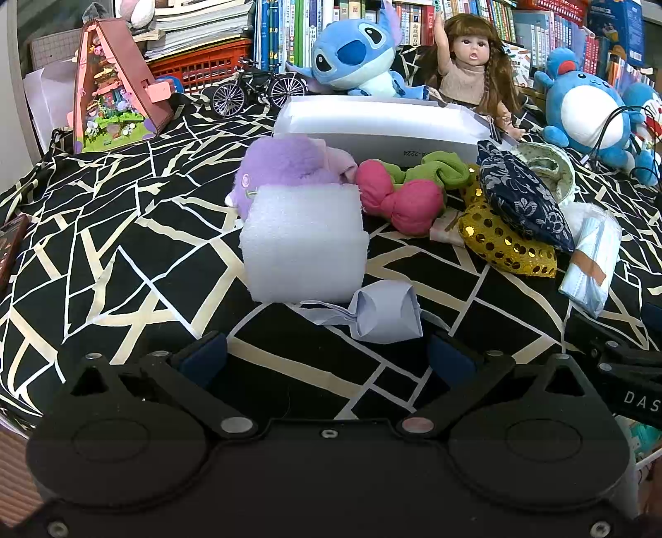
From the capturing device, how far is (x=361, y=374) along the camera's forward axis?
0.143 meters

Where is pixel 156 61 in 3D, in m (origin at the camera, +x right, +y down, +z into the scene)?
(-0.335, -0.389, 0.437)

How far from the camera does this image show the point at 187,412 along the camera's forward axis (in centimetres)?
6.1

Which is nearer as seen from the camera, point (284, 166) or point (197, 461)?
point (197, 461)

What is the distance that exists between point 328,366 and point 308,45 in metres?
0.603

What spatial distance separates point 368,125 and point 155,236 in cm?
32.8

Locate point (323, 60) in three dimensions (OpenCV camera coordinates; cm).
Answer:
(-0.9, -32.9, 42.8)

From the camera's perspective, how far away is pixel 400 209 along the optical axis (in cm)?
20.6

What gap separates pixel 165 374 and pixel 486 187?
0.176 metres

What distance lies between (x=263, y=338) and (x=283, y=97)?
49.8 centimetres

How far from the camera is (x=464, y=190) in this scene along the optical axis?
229 millimetres

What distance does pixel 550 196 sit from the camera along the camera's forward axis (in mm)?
171

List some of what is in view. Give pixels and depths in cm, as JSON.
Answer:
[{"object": "long white cardboard box", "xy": [381, 124], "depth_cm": 41.8}, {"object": "white square foam block", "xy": [304, 244], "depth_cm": 14.8}, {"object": "purple plush toy", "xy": [286, 166], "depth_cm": 19.7}]

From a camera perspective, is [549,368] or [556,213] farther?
[556,213]

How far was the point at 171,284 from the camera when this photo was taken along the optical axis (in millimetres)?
182

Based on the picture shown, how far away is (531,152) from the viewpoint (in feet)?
0.781

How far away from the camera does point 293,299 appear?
0.564 feet

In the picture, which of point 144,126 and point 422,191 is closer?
point 422,191
